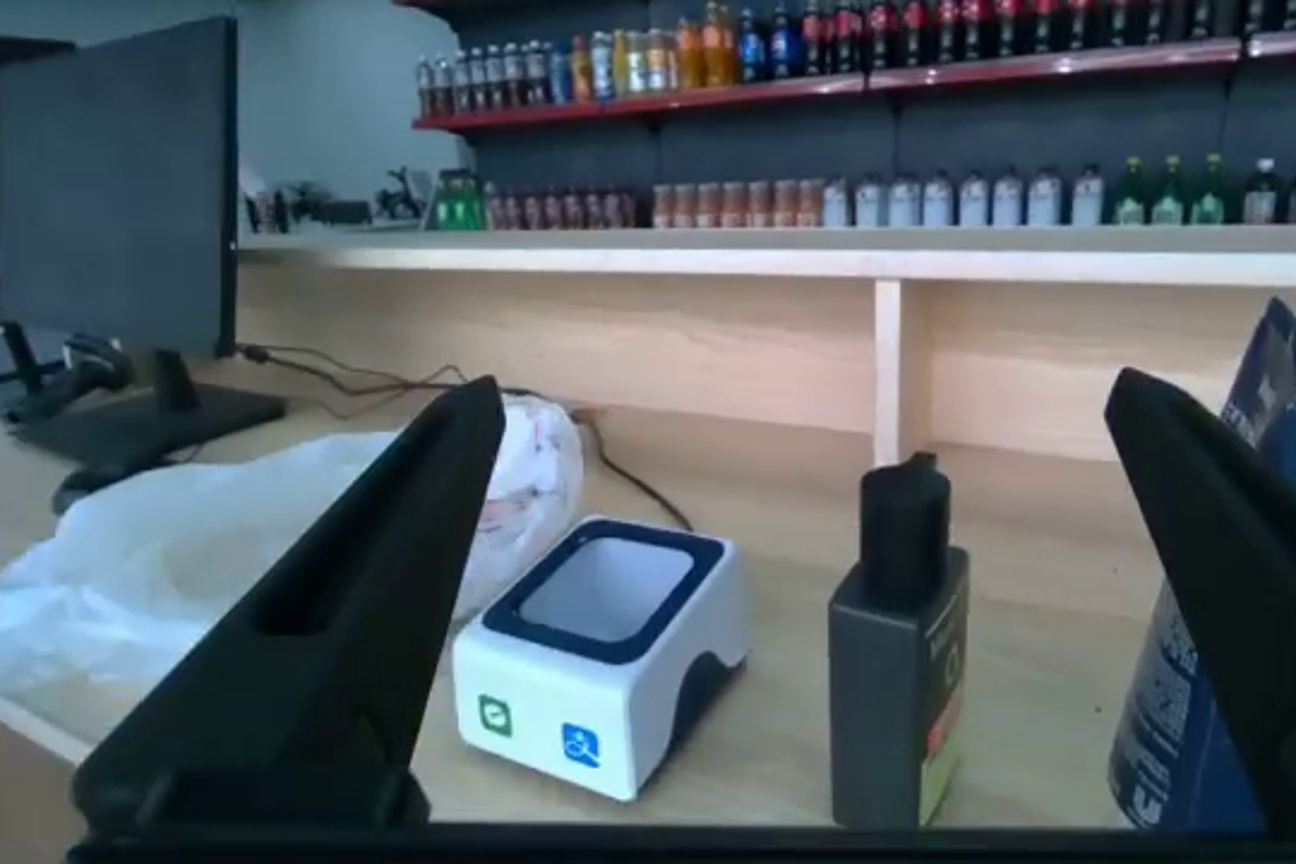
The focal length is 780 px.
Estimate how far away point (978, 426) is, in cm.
62.3
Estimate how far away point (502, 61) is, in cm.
225.0
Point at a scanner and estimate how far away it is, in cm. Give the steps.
Location: (601, 654)
Edge pixels: (512, 760), (692, 532)
Apparent size = √((692 − 512)² + (760 − 532)²) = 290 px
True size ≈ 12.8 cm
Depth = focal length × true size / apparent size = 780 × 12.8 / 290 = 34.4 cm
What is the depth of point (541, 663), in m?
0.316
